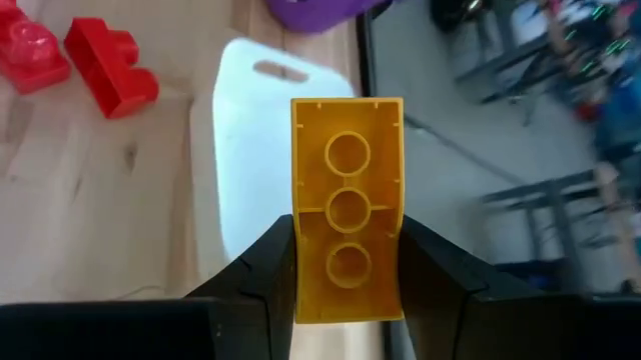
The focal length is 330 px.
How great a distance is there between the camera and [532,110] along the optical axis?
432.9cm

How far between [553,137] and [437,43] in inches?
110.86

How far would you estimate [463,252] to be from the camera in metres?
0.077

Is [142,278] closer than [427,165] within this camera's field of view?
Yes

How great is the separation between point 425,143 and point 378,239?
2.486m

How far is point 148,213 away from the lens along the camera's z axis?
0.805ft

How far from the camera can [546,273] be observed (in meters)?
2.193

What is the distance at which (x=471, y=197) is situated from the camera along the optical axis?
8.923 feet

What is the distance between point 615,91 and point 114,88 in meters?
5.280

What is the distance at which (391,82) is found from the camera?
233.7 cm

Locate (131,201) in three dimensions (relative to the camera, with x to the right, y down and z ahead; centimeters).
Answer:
(-13.9, 1.8, 24.0)

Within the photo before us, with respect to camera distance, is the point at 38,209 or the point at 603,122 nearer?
the point at 38,209

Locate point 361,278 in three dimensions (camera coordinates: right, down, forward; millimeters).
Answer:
(11, 28, 90)

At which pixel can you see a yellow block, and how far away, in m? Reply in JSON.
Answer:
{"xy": [349, 190], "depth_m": 0.090}

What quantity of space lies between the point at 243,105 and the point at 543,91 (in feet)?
16.230

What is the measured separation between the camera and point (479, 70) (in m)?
3.157

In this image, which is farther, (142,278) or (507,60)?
(507,60)

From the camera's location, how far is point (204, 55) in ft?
1.035
